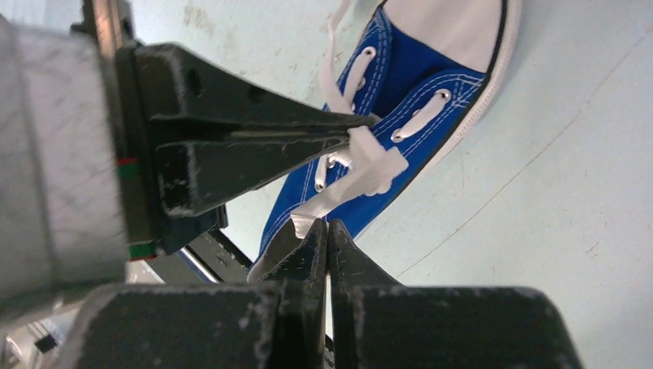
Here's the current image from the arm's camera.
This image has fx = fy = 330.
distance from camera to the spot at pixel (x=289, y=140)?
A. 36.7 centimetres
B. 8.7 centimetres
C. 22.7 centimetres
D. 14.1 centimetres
D.
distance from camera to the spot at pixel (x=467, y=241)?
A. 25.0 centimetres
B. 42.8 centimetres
A.
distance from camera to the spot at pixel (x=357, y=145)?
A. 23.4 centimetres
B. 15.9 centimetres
B.
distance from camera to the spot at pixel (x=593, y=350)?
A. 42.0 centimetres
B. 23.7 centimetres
B.
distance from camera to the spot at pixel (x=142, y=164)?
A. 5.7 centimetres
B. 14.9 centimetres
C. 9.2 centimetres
C.
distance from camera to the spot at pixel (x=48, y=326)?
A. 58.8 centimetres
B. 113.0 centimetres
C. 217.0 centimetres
A.
